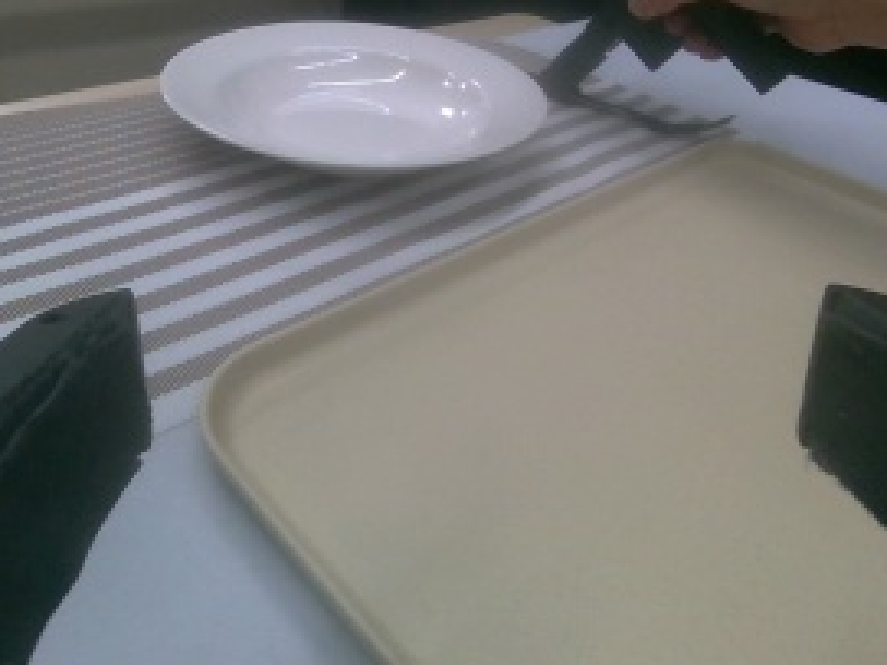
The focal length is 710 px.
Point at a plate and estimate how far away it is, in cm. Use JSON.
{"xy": [348, 90], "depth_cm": 45.6}
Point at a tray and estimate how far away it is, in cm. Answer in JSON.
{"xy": [247, 434], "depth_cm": 22.5}
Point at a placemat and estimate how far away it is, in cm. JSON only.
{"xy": [119, 224], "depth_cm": 32.2}
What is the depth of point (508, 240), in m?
0.318
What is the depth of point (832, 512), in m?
0.221
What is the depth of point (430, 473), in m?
0.220
